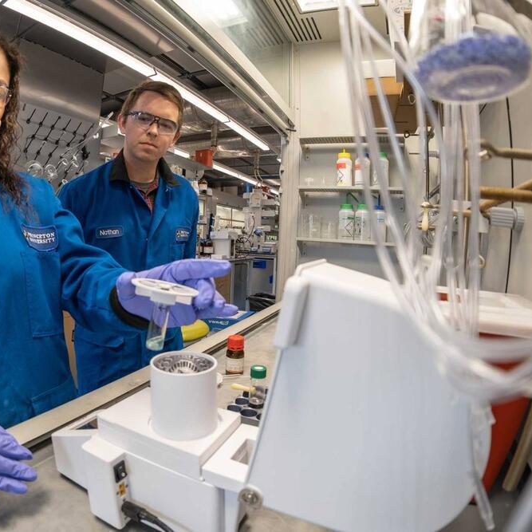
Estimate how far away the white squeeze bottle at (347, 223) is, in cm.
262.3
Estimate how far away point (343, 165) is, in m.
2.520
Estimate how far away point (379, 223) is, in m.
2.223
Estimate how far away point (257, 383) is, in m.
0.990
